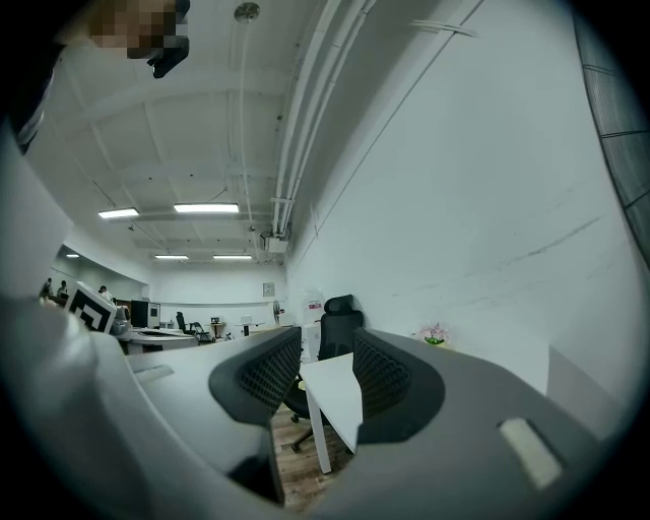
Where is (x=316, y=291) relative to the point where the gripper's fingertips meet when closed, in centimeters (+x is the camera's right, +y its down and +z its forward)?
(-11.0, 46.8, 199.0)

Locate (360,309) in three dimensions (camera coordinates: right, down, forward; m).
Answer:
(0.299, 0.464, 1.243)

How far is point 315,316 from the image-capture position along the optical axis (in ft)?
6.387

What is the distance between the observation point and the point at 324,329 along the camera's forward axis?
1407 mm

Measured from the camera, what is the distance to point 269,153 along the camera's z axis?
7.881ft

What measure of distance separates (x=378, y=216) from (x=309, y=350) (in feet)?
5.581

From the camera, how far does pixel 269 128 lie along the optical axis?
1.971m

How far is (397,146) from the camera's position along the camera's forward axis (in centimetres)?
80.0

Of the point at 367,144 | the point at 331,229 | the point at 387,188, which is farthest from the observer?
the point at 331,229

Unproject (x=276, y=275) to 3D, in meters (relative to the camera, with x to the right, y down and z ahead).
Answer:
(-1.904, 0.839, 5.905)

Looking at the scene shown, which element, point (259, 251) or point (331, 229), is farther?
point (259, 251)

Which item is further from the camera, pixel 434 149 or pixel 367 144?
pixel 367 144

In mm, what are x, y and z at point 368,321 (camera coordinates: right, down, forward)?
(341, 527, 1128)

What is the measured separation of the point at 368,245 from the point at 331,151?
1408 millimetres

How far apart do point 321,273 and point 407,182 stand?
1.621m

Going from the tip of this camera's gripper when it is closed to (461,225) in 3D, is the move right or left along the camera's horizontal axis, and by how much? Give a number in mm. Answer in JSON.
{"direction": "right", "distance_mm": 584}

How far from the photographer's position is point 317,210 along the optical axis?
2263 mm

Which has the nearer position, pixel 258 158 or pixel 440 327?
pixel 440 327

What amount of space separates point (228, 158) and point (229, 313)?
16.718 ft

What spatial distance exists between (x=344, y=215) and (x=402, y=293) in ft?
3.061

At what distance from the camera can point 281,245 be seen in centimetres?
407.1

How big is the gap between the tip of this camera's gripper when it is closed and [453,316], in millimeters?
749

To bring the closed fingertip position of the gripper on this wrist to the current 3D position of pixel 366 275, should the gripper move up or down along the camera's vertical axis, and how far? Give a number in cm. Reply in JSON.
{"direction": "down", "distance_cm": 11.3}

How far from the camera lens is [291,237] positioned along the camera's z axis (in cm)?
429.2

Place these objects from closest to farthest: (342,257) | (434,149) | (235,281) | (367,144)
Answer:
(434,149) < (367,144) < (342,257) < (235,281)

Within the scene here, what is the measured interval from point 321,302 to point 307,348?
2.119ft

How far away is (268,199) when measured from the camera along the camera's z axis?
329.9 centimetres
